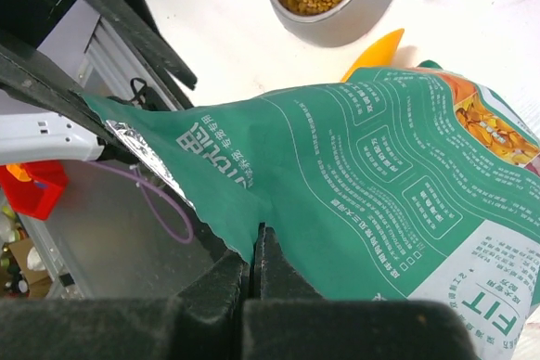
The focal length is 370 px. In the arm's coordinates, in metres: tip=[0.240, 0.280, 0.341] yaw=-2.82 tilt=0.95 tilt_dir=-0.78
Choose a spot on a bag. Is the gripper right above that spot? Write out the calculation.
Bag: pixel (399, 182)
Going straight down, the gripper lands at: (279, 225)
Gap right in the picture: about 0.036 m
Gap up in the picture: about 0.017 m
Picture right, in the arm's axes = (cos(yaw), sin(yaw)) = (cos(-2.82), sin(-2.82)) = (-0.949, -0.316)
Picture up, in the arm's axes = (-sin(yaw), cos(yaw)) = (0.316, -0.949)
Move = gap right * picture right + gap up * picture up = 0.036 * (-0.949, -0.316) + 0.017 * (0.316, -0.949) = (-0.029, -0.028) m
Goal = tip + move = (0.240, 0.280) + (-0.029, -0.028) = (0.211, 0.252) m
Length of the move = sqrt((-0.029)^2 + (-0.028)^2) = 0.040 m
Lined up (within 0.02 m)? 0.040 >= 0.02, so no
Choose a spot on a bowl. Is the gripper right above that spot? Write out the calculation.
Bowl: pixel (341, 24)
Going straight down, the gripper lands at: (279, 225)
Gap right in the picture: about -0.076 m (as if seen from straight overhead; perspective puts the point's pixel right of the landing spot)
Gap up in the picture: about 0.187 m
Picture right, in the arm's axes = (cos(yaw), sin(yaw)) = (cos(-2.82), sin(-2.82)) = (-0.949, -0.316)
Picture up, in the arm's axes = (-sin(yaw), cos(yaw)) = (0.316, -0.949)
Move = gap right * picture right + gap up * picture up = -0.076 * (-0.949, -0.316) + 0.187 * (0.316, -0.949) = (0.131, -0.153) m
Goal = tip + move = (0.240, 0.280) + (0.131, -0.153) = (0.371, 0.127) m
Length of the move = sqrt(0.131^2 + (-0.153)^2) = 0.201 m
Lined up (within 0.02 m)? 0.201 >= 0.02, so no
